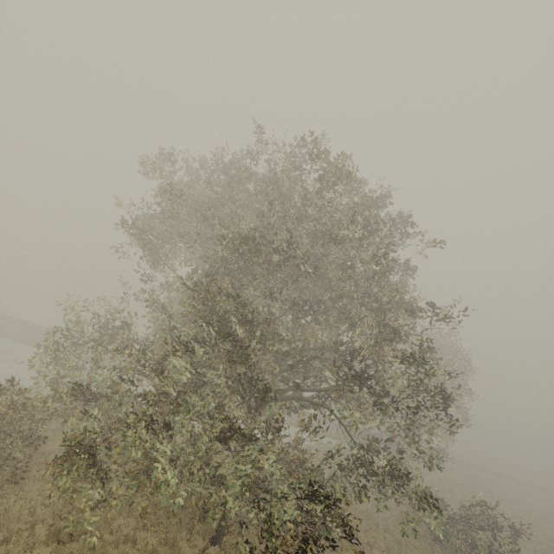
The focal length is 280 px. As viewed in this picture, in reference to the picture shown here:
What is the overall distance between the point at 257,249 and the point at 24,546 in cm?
1041

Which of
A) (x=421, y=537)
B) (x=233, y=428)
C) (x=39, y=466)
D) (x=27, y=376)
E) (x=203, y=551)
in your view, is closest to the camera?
(x=233, y=428)

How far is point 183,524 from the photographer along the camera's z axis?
10.3 m

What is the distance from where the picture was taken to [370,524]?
15.2 m

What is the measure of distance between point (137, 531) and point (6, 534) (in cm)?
356

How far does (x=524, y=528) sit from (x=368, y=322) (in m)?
15.9

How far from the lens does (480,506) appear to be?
14961 millimetres

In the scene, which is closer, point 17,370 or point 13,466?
point 13,466

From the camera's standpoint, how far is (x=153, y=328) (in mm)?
12656

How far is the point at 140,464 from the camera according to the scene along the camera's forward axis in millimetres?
9383

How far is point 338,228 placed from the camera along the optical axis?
8.92 metres

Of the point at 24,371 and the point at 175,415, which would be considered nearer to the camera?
the point at 175,415

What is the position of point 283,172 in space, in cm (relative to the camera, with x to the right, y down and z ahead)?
(22, -353, 938)

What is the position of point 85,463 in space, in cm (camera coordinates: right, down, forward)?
(-515, 501, 744)

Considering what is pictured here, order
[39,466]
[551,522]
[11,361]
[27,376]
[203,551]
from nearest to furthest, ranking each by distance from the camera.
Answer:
[203,551], [39,466], [27,376], [11,361], [551,522]

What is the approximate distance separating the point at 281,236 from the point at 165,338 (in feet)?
16.3

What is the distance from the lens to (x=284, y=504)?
654 cm

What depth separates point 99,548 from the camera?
8.46 meters

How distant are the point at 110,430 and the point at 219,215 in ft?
24.4

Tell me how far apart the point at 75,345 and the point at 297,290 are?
31.4ft

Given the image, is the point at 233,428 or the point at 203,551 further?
the point at 203,551
